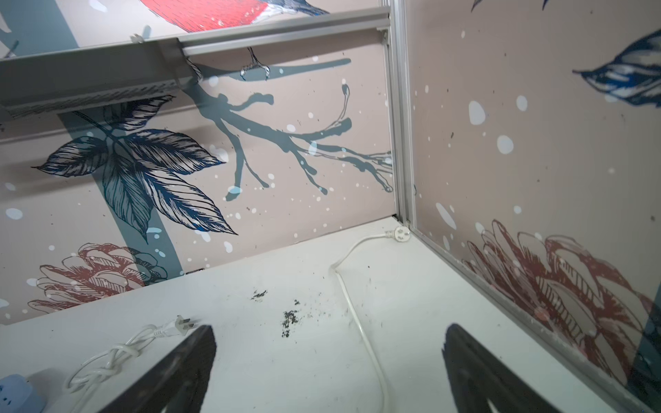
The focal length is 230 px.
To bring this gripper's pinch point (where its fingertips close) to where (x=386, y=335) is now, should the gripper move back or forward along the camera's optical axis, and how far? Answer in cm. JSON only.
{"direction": "forward", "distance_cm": 21.3}

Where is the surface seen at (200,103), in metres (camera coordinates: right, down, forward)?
(-0.263, -0.190, 0.472)

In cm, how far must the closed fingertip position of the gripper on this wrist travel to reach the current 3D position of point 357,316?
27.4

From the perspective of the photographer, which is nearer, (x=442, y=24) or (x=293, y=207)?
(x=442, y=24)

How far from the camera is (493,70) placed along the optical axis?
29.2 centimetres

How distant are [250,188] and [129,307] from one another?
32.1 cm

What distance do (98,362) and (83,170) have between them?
0.337 metres

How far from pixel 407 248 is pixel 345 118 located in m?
0.303

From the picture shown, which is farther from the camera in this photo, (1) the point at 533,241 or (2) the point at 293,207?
(2) the point at 293,207

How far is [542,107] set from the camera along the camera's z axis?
24.8 centimetres

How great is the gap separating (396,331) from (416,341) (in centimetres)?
2.6

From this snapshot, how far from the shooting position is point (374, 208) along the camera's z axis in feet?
2.035

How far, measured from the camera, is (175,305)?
0.437 metres

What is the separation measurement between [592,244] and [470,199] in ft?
0.540

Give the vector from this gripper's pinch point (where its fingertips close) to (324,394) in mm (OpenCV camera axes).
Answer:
(-5, 149, 163)

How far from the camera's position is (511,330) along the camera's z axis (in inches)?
11.13

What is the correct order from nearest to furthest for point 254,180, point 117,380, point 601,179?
point 601,179
point 117,380
point 254,180

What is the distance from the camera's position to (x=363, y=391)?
9.97 inches

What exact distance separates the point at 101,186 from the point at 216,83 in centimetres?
30.8

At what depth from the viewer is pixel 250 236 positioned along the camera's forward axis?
1.878 ft

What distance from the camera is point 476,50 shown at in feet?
1.006

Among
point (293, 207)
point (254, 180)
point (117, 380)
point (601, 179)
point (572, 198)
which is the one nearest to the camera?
point (601, 179)

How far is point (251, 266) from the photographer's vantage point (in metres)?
0.508

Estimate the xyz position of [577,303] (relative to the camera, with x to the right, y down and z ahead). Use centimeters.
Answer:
(29.0, 11.0, 27.0)

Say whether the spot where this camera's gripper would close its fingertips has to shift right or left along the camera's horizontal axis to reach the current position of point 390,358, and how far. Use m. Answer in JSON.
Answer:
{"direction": "right", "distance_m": 0.075}

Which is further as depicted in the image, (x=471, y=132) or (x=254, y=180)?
(x=254, y=180)

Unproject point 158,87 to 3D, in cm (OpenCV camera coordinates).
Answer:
(-24.8, -15.6, 33.4)
